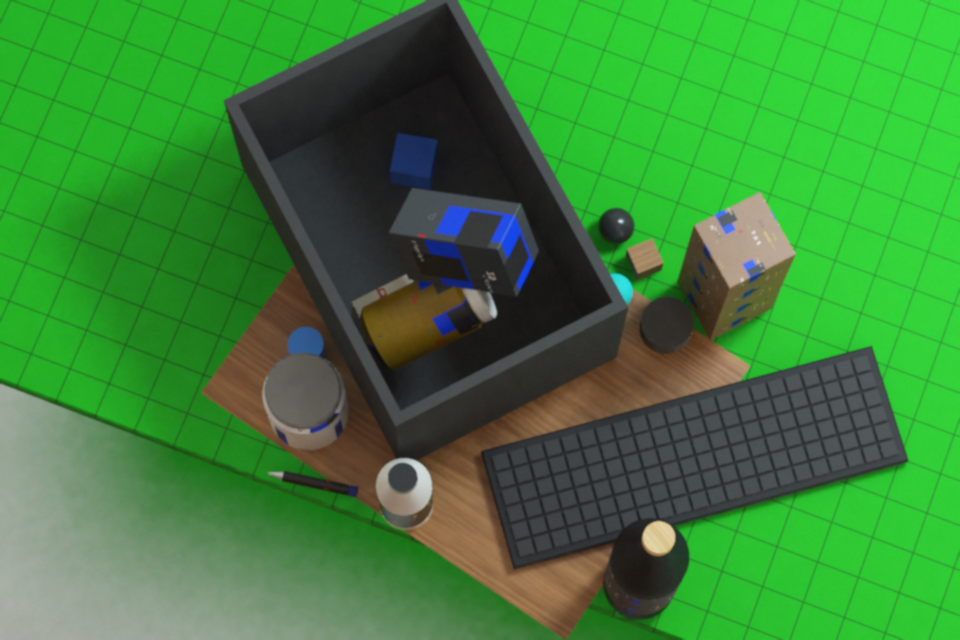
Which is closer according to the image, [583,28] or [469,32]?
[469,32]

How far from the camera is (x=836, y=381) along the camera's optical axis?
280.1 cm

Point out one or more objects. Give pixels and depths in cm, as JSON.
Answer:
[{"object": "keyboard", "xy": [694, 456], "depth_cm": 278.1}, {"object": "box", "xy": [464, 241], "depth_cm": 257.3}]

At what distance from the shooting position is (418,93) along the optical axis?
9.478 feet

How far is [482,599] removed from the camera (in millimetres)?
3418

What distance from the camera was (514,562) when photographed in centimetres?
275.3

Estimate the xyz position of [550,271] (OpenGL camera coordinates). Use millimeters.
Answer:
(76, 52, -2840)

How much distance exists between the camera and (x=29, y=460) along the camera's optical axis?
3.461 m

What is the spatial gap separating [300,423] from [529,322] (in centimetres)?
29.3

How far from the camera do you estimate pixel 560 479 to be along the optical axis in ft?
9.091

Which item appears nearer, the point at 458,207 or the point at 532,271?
the point at 458,207

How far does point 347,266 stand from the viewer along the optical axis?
2.841 meters

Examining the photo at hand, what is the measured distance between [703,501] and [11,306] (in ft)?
2.529

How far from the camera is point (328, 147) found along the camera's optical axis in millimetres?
2874

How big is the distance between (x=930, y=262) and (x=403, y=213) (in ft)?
2.003

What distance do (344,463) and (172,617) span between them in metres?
0.710

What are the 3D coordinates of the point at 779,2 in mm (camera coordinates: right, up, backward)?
(333, 353, -2920)
